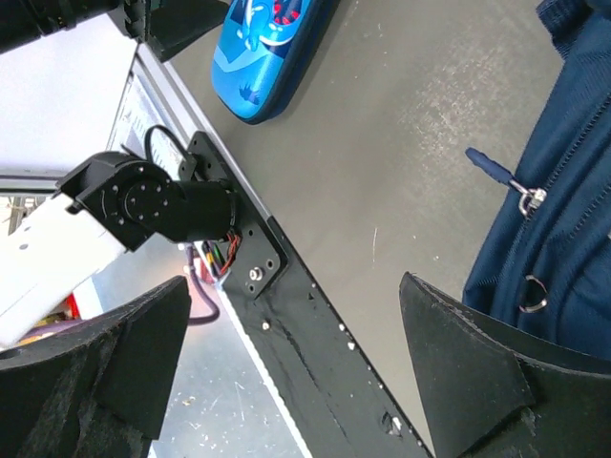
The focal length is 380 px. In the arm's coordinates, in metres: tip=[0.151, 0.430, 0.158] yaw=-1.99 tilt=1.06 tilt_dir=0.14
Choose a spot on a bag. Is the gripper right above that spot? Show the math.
Bag: pixel (270, 37)
Where the gripper would land: (441, 256)
Offset right in the image ≈ -0.117 m
Offset up in the image ≈ 0.166 m
Image right, in the arm's axes = (cos(yaw), sin(yaw)) = (cos(-1.99), sin(-1.99)) = (-0.407, -0.913)
Image up, in the arm's axes = (-sin(yaw), cos(yaw)) = (0.913, -0.407)
Move = offset right · image right + offset up · image up = -0.117 · (-0.407, -0.913) + 0.166 · (0.913, -0.407) = (0.199, 0.039) m
Goal = tip + move = (0.151, 0.430) + (0.199, 0.039) = (0.350, 0.469) m
Distance to move = √(0.199² + 0.039²) = 0.203 m
Lined up (within 0.02 m)? 0.203 ≥ 0.02, so no
